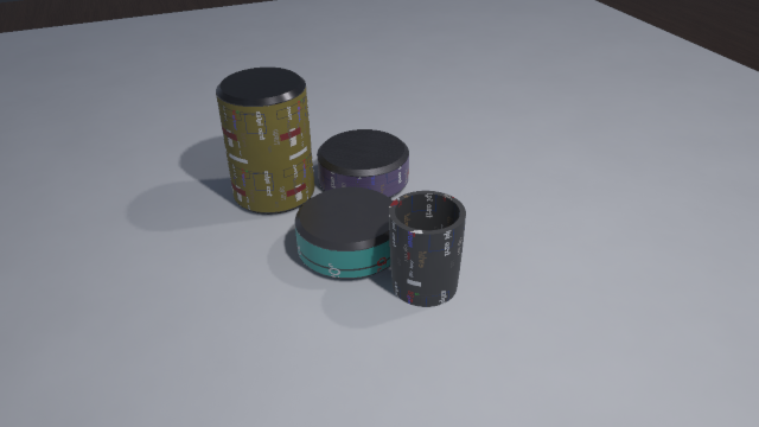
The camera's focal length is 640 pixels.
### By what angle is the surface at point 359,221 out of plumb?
90°

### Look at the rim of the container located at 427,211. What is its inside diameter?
45 millimeters

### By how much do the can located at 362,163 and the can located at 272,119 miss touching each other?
5 millimeters

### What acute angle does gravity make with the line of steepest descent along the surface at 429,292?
3°

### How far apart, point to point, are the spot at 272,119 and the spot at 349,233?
113 millimeters

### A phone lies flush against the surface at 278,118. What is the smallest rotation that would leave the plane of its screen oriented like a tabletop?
90°

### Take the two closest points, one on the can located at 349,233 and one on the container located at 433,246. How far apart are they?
5 millimeters

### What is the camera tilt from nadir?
55°

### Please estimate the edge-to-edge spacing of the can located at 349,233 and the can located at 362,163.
20 millimeters

